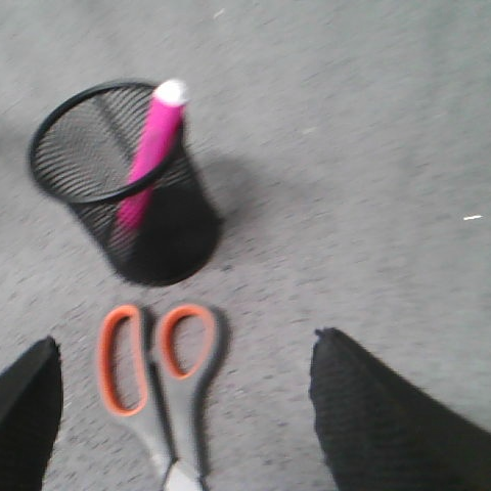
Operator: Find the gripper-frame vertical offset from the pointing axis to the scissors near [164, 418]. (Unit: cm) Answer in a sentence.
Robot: The gripper's vertical error to the scissors near [164, 418], expressed in its own frame, is 11.1 cm down.
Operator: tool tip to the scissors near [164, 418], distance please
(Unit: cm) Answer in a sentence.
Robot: The gap between the jaw tips and the scissors near [164, 418] is about 15.9 cm.
